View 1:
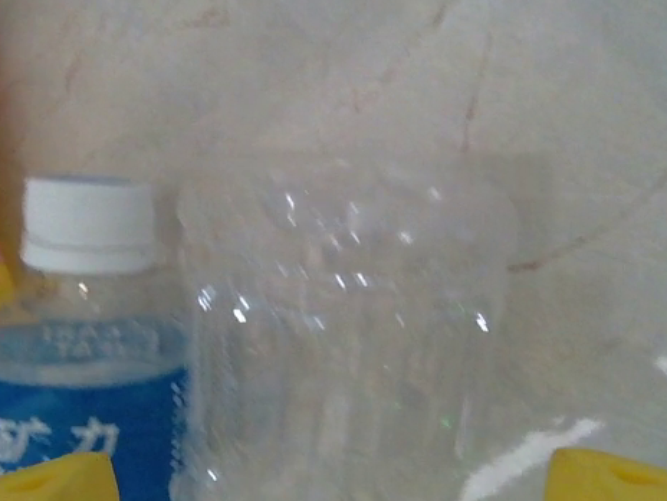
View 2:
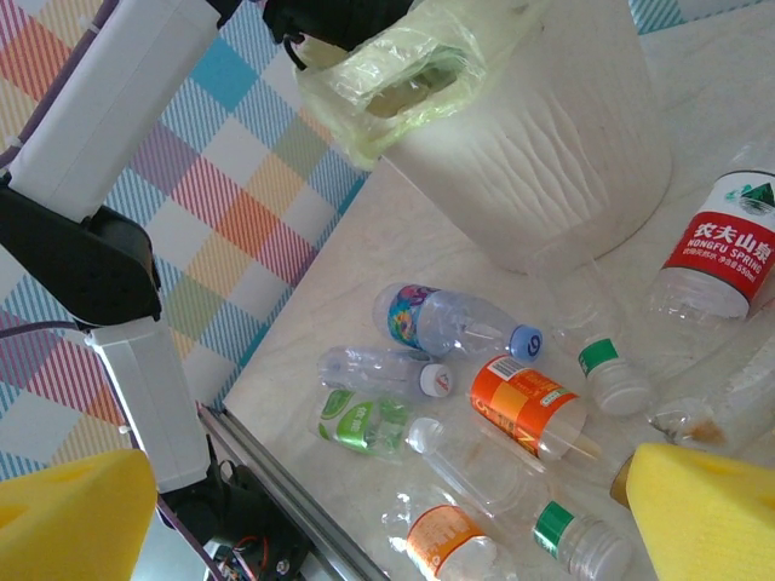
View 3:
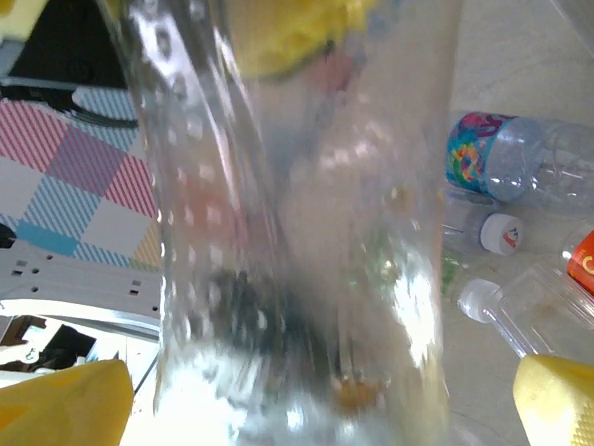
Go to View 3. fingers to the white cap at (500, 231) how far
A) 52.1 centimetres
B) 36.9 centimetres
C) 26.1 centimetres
C

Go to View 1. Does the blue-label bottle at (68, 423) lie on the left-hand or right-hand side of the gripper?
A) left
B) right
A

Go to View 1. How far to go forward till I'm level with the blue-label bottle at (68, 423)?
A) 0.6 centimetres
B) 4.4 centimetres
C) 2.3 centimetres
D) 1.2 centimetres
C

